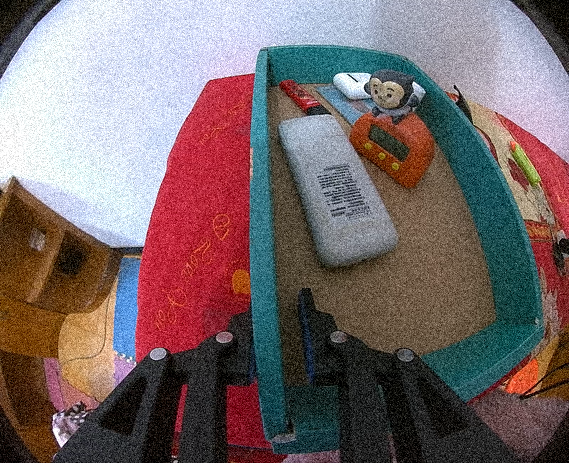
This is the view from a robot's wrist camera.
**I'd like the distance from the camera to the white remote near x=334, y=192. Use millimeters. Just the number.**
138

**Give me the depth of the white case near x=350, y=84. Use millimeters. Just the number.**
182

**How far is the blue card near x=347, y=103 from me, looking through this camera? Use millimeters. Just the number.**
195

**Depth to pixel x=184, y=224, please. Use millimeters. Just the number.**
159

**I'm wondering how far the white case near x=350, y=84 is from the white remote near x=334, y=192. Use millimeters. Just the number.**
146

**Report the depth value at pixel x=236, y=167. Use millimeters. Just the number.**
174

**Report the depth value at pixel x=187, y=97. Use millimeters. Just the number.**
277

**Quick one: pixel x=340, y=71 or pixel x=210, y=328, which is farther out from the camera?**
pixel x=340, y=71

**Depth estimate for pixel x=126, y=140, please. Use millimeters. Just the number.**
340

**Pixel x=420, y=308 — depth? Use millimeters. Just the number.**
120

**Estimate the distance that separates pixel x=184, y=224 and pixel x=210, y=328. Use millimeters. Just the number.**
82

